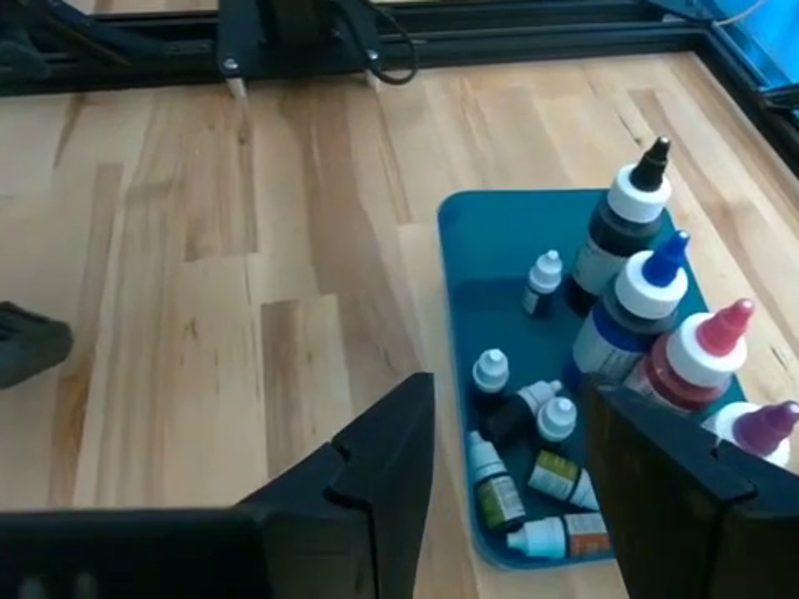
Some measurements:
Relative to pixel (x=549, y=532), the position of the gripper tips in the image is higher.
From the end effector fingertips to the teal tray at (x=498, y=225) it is 8 inches.
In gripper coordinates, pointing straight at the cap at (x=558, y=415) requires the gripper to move down.
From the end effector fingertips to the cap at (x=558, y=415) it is 6 inches.
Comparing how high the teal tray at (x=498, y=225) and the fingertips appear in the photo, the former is higher.
